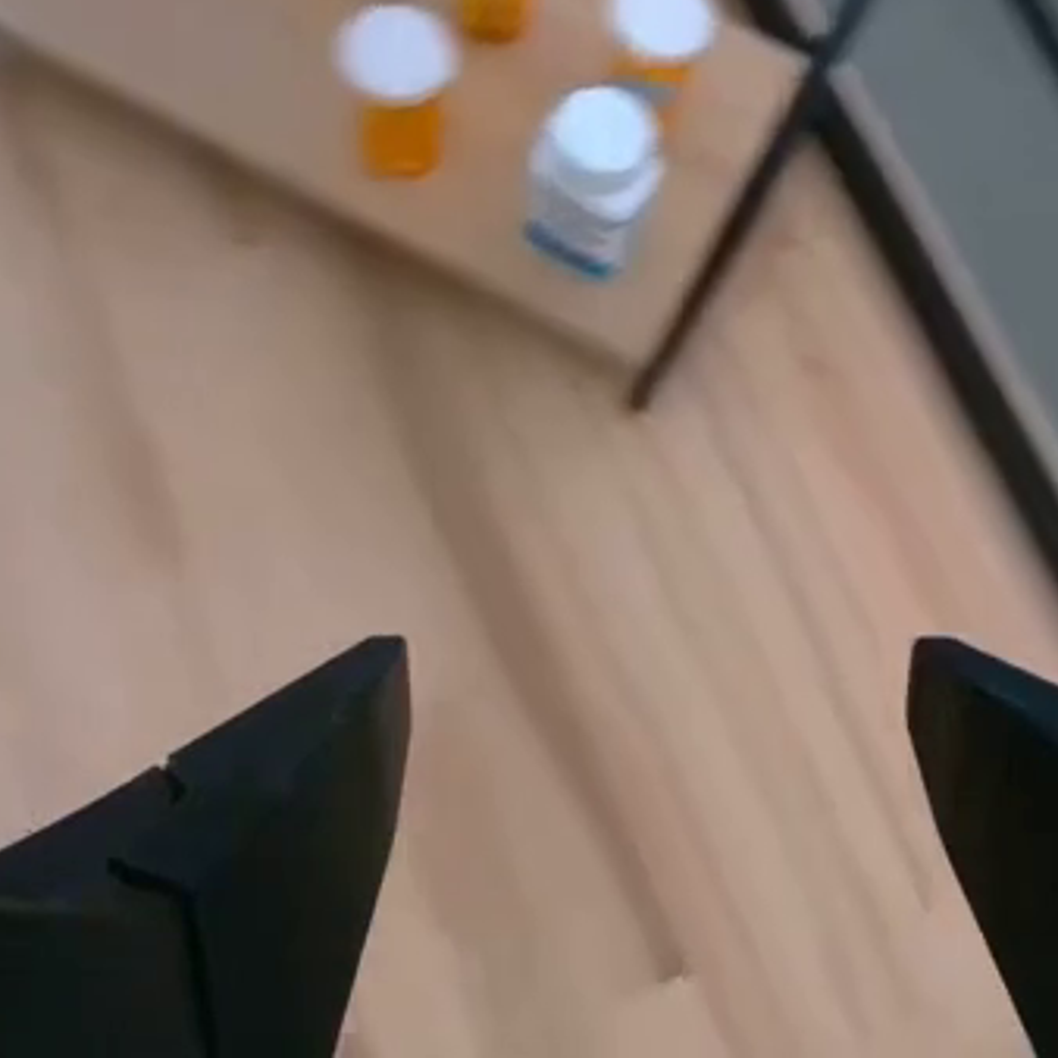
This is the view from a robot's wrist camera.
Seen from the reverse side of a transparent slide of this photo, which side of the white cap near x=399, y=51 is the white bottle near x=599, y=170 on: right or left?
Left.
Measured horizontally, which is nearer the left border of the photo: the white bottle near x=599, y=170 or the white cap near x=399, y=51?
The white cap.
